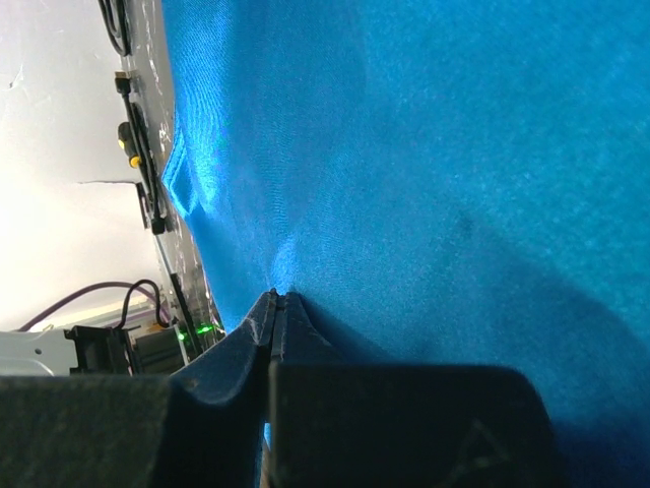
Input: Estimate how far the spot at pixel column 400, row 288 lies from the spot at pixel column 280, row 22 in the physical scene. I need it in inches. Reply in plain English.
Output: In the real scene, the spot at pixel column 280, row 22 and the spot at pixel column 400, row 288 are separated by 2.7 in, point to point.
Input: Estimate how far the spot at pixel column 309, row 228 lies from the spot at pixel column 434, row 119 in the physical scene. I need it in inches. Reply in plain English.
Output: In the real scene, the spot at pixel column 434, row 119 and the spot at pixel column 309, row 228 are separated by 2.2 in, point to point.
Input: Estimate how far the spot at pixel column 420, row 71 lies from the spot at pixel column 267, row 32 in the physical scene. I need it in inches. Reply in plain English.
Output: In the real scene, the spot at pixel column 267, row 32 and the spot at pixel column 420, row 71 are separated by 2.3 in, point to point.
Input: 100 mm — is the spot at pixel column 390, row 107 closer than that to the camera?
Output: Yes
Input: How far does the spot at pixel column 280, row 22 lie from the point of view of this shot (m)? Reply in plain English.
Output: The distance from the camera to the spot at pixel column 280, row 22 is 0.104 m.
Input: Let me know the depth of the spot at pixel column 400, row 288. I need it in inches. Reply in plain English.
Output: The spot at pixel column 400, row 288 is at a depth of 3.5 in.
